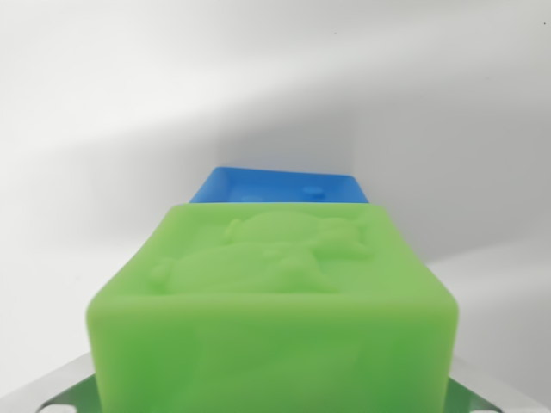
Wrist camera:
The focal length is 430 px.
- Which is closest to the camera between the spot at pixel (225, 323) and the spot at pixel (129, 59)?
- the spot at pixel (225, 323)
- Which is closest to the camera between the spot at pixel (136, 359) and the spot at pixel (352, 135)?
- the spot at pixel (136, 359)
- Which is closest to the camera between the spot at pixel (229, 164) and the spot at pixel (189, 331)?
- the spot at pixel (189, 331)
